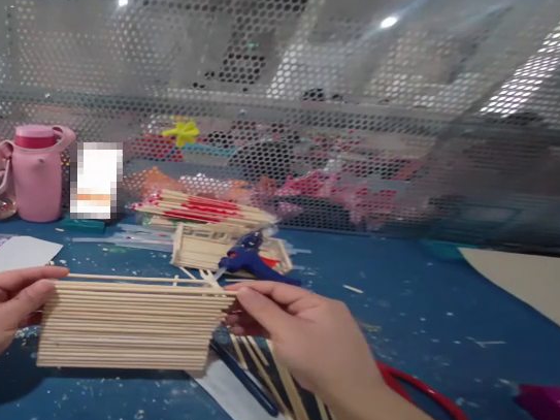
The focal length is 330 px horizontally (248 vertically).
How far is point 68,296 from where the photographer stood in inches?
8.36

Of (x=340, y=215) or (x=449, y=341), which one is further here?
(x=340, y=215)

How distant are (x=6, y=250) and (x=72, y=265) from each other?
108 millimetres

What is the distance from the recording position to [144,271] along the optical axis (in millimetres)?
439

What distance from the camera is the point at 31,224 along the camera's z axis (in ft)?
1.552

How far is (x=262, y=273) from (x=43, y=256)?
0.315 metres

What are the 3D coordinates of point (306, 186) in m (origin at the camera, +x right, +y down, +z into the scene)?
(0.048, -0.064, 0.873)

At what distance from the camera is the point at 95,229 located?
51.2cm

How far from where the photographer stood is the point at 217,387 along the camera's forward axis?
0.283 metres

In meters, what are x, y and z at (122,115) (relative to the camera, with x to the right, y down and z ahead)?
(-0.229, -0.211, 0.532)

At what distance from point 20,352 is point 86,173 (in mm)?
428

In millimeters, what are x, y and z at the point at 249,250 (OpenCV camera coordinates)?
(-33, 72, 513)

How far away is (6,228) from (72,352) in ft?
1.217

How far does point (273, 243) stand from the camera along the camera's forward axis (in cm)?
58.3

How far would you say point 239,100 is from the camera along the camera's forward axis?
602mm

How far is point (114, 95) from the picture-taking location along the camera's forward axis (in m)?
0.514

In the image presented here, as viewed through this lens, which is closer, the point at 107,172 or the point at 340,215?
the point at 107,172

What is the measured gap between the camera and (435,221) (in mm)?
893

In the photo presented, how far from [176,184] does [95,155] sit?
0.237 metres

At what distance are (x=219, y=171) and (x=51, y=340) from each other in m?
0.636
